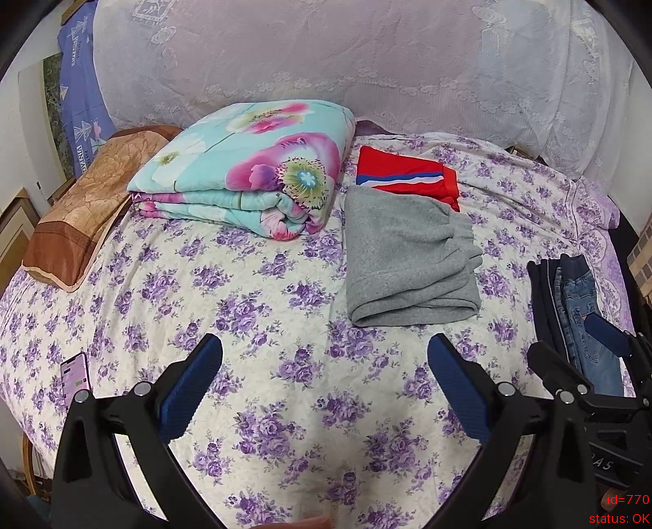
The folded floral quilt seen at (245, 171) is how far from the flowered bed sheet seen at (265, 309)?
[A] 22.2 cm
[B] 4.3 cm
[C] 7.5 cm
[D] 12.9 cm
A
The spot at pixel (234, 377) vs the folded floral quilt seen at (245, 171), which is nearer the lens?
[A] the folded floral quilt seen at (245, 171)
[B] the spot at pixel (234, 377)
B
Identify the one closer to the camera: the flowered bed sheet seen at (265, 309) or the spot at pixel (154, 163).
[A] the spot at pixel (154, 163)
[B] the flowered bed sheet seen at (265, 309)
B
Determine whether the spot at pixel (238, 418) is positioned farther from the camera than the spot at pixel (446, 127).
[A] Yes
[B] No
B
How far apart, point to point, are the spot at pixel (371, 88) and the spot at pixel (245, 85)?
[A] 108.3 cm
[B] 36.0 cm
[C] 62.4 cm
B
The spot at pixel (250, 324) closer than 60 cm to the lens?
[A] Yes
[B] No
A
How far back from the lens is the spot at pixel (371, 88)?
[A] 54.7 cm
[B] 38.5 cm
A
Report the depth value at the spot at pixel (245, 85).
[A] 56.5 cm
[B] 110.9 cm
A
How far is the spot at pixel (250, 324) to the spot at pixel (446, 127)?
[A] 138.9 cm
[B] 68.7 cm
B
